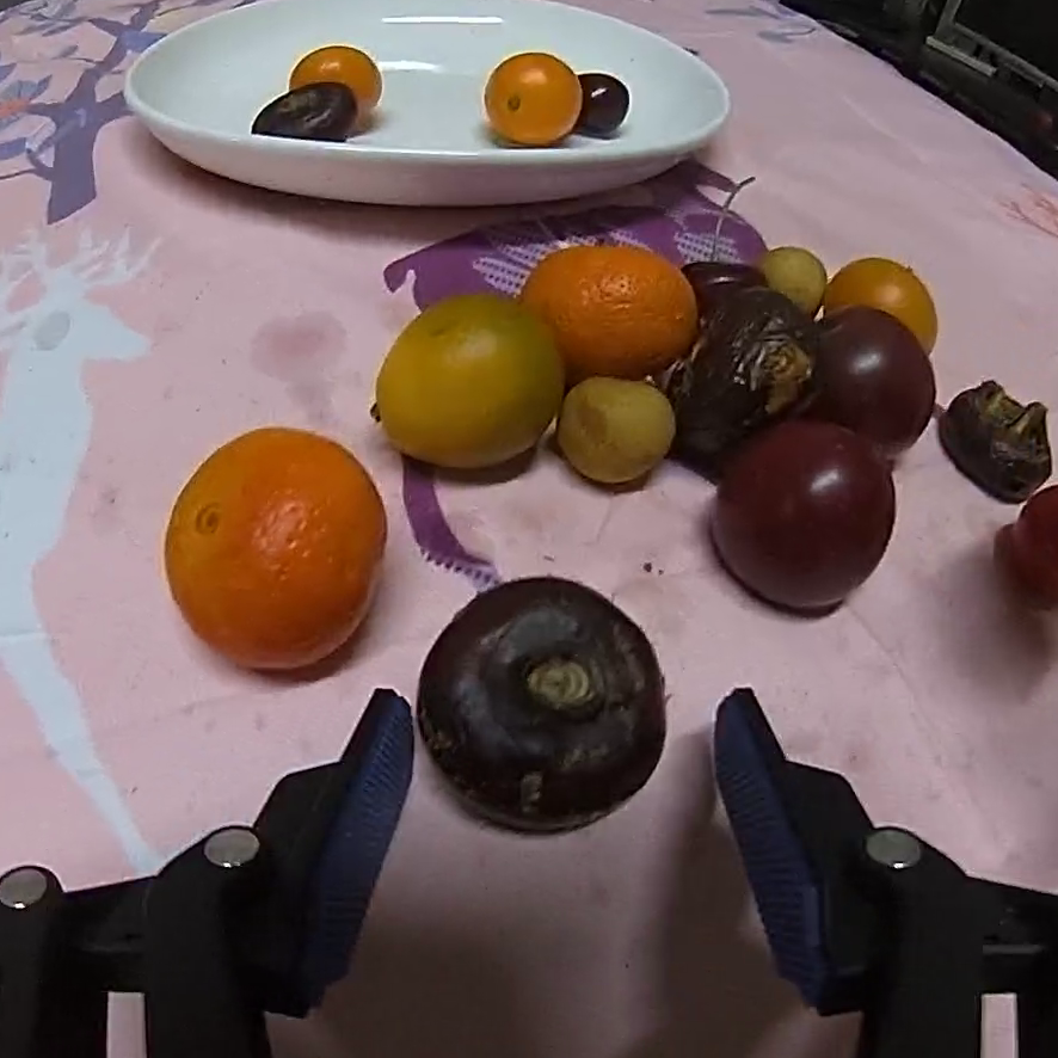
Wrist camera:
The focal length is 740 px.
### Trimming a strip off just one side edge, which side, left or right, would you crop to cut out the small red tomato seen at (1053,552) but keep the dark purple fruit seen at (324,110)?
Right

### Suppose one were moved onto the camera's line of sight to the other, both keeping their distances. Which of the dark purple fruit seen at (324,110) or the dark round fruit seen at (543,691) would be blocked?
The dark purple fruit

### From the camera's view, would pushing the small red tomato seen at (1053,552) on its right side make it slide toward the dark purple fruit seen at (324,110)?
Yes

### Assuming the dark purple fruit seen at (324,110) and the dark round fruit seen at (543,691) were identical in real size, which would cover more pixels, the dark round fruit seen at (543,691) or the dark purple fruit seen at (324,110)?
The dark round fruit

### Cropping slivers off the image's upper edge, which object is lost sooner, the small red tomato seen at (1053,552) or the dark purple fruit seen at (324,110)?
The dark purple fruit

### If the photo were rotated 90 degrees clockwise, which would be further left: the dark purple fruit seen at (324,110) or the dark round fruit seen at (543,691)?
The dark round fruit

